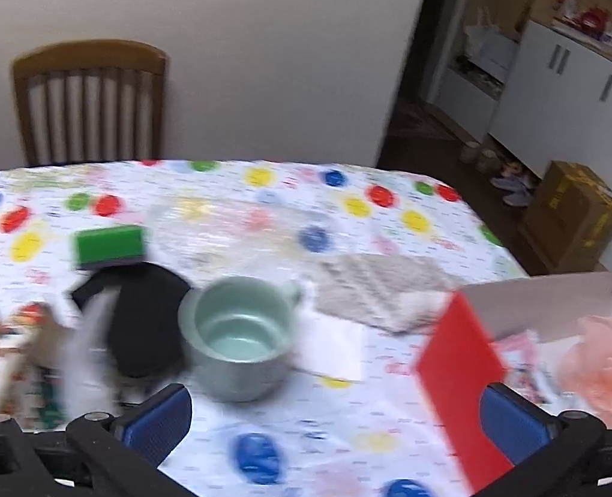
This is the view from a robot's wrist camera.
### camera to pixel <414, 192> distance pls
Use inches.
~25.5in.

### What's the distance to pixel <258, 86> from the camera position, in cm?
~122.0cm.

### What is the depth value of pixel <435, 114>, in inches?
~116.9in.

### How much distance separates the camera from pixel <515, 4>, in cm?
~239.1cm.

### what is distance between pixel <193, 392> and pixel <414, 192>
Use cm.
~44.3cm.

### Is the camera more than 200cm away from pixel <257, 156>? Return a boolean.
False

